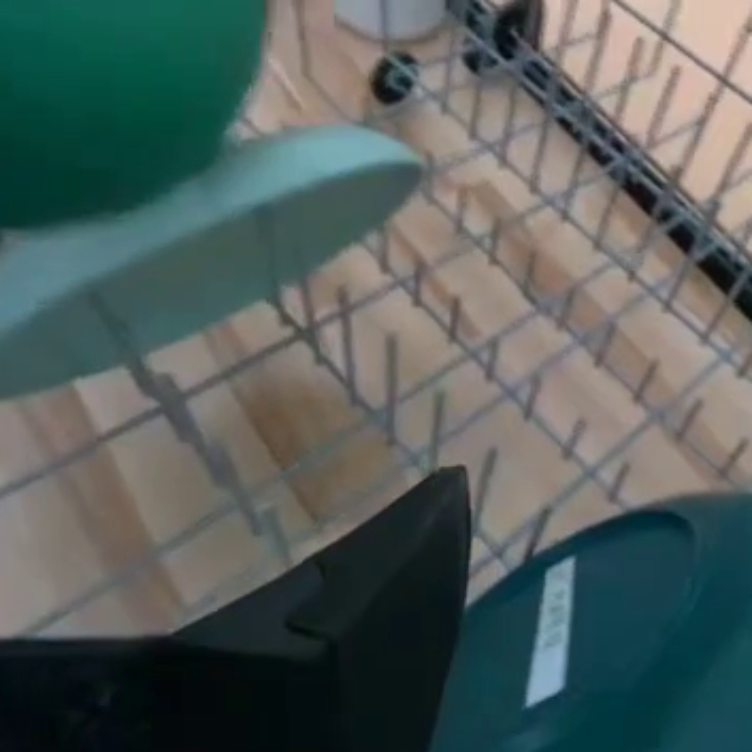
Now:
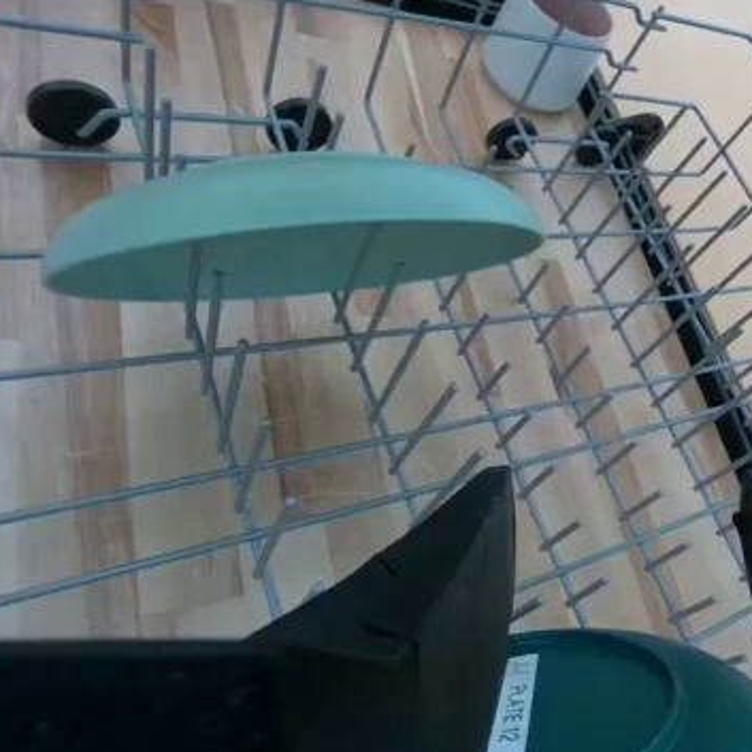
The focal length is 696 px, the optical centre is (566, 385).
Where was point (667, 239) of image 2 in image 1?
[587, 109]
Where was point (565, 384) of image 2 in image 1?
[530, 293]
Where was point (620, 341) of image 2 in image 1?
[575, 230]
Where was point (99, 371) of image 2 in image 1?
[82, 459]
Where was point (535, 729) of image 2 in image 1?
[575, 627]
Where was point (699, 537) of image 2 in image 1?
[719, 386]
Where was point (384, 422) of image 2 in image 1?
[364, 401]
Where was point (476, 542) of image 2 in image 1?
on the gripper
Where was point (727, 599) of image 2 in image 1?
out of view
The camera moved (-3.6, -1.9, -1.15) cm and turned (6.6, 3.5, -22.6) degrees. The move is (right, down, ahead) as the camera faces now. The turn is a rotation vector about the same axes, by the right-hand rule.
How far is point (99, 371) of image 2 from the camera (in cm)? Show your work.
Match in image 1: (82, 459)
Lens distortion: too large to triangulate
Depth by eye ~ 35.5 cm
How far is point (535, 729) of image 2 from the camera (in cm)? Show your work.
Match in image 1: (575, 627)
Lens distortion: small
Without the rotation = (575, 627) rotated by (-6.6, -3.5, 22.6) degrees = (418, 696)
Parallax in x = 418 - 535 = -117 px
Pixels from centre = 418 - 566 = -148 px
Depth = (focal length * move right - pixels from centre * move ahead) / parallax = (696 * (-3.6) - (-148) * (-1.15)) / (-117) = (-2505.6 - 170.2) / (-117) = -2675.8 / (-117) = 22.9 cm
